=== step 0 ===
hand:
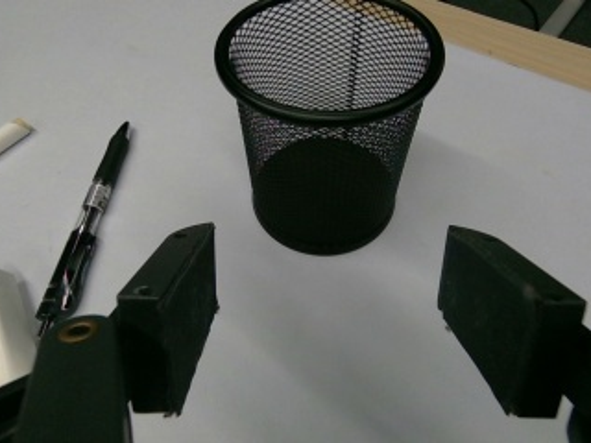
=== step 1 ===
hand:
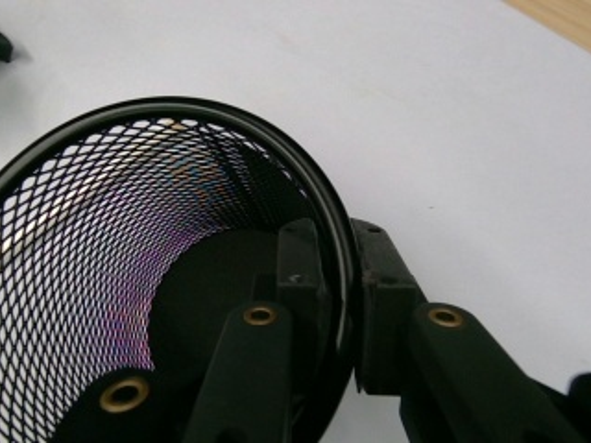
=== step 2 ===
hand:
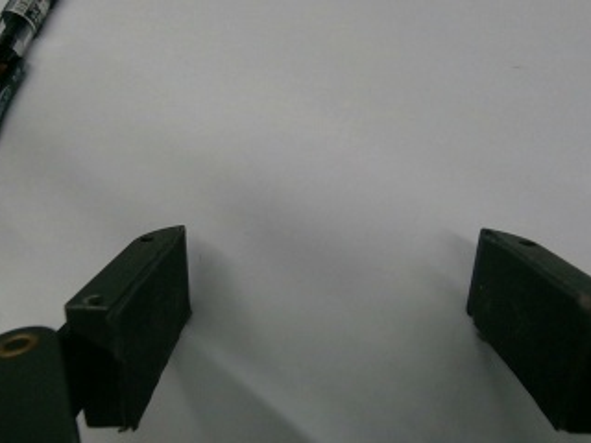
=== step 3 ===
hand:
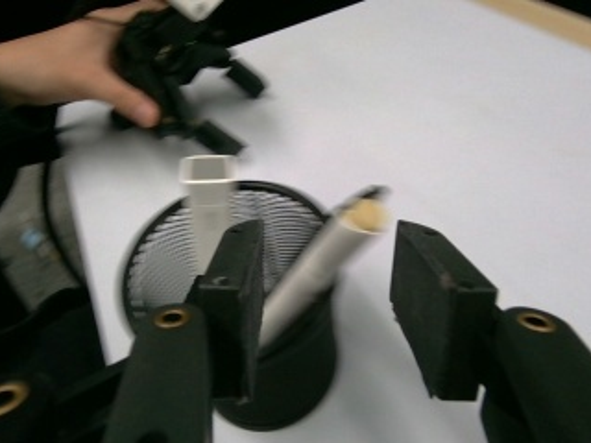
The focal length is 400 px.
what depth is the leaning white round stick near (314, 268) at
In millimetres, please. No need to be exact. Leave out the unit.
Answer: 135
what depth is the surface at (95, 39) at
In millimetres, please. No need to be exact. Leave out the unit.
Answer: 307
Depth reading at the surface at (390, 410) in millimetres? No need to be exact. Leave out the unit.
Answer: 208
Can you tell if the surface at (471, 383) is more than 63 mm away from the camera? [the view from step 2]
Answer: yes
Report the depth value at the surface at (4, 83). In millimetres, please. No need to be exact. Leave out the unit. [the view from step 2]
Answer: 134
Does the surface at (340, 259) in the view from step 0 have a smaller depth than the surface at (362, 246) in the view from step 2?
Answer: no
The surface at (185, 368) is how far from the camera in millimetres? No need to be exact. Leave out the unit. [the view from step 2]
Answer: 94
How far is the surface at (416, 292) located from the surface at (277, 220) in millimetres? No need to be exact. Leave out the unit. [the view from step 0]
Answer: 79
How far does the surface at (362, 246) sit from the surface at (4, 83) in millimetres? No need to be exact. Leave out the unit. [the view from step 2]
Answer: 131
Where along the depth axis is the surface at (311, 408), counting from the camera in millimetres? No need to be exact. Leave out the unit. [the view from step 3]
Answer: 209
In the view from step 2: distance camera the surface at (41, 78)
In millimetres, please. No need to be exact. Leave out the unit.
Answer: 144
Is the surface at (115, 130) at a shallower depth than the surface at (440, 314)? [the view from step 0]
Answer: no
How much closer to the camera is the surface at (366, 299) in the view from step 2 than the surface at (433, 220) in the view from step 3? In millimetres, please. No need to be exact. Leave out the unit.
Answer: 181
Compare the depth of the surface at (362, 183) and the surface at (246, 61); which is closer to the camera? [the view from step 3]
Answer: surface at (362, 183)
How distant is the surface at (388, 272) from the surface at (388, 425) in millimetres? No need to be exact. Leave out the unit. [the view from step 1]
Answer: 148
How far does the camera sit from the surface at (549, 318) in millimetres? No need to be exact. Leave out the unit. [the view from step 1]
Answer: 214
